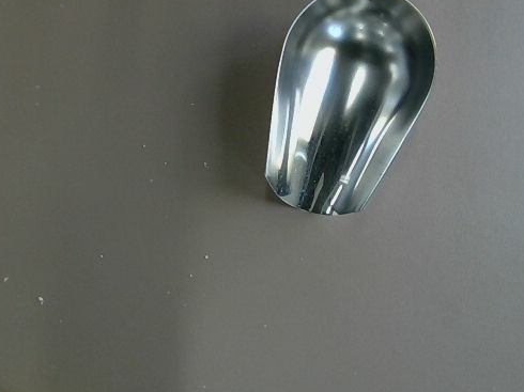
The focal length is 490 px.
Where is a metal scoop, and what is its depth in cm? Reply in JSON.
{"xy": [357, 62], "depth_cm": 33.1}
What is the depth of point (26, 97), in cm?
33.6
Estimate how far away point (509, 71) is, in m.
0.353
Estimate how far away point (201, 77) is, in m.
0.342
